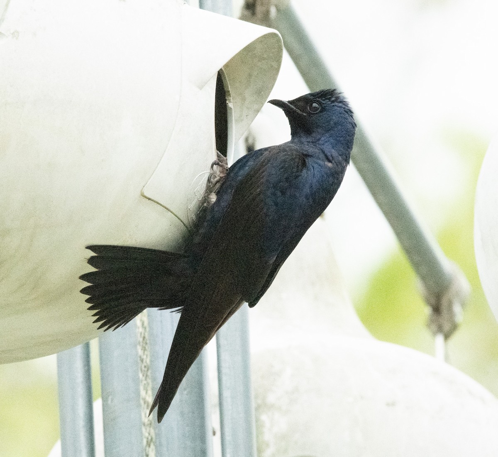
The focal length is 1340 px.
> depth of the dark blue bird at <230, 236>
65.5 cm from the camera.
